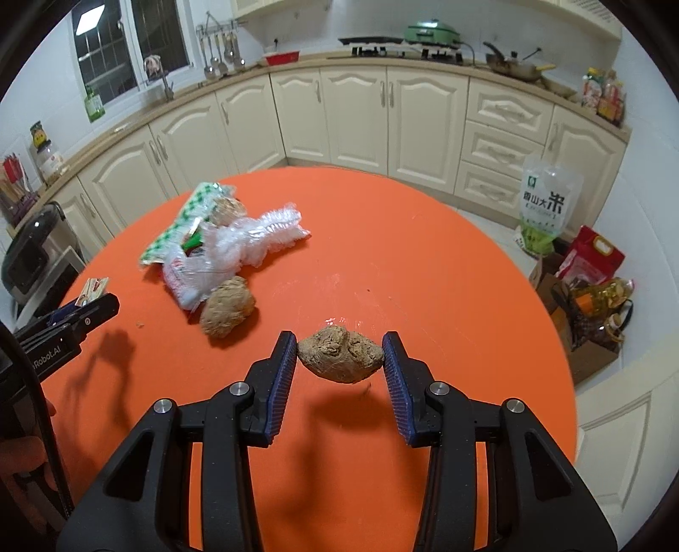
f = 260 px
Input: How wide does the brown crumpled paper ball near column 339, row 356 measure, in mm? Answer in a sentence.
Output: To grasp the brown crumpled paper ball near column 339, row 356, the gripper must open about 26 mm.
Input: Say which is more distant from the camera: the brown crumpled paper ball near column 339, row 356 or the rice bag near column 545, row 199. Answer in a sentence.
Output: Of the brown crumpled paper ball near column 339, row 356 and the rice bag near column 545, row 199, the more remote from the camera is the rice bag.
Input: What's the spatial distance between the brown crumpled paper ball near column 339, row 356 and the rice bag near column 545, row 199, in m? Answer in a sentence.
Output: distance from the brown crumpled paper ball near column 339, row 356 to the rice bag near column 545, row 199 is roughly 1.337 m
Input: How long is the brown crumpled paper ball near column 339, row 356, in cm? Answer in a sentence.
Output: The true length of the brown crumpled paper ball near column 339, row 356, not its pixel size, is 3.7 cm.
